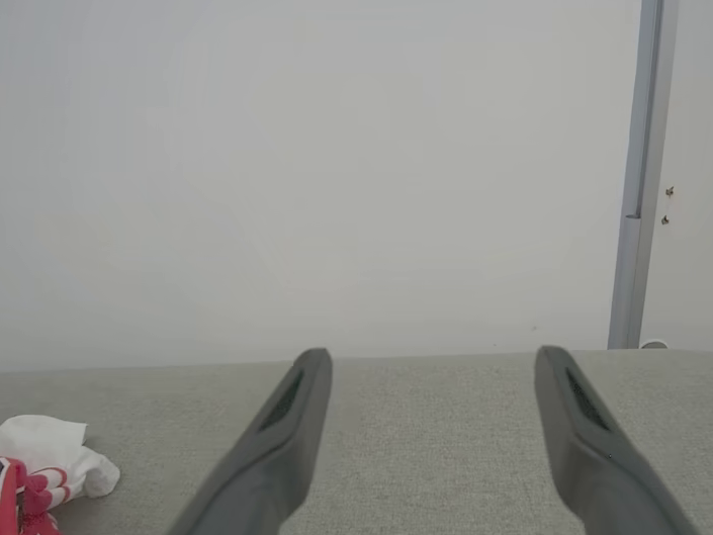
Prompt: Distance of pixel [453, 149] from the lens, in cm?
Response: 59.7 centimeters

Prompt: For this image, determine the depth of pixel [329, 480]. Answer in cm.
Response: 33.8 centimeters

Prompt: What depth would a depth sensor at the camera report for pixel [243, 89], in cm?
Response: 59.8 centimeters

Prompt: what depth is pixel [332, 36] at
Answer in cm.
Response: 57.1 centimeters

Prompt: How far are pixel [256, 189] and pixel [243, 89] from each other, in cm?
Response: 11.5 centimeters

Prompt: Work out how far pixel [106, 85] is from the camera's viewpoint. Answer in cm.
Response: 61.2 centimeters

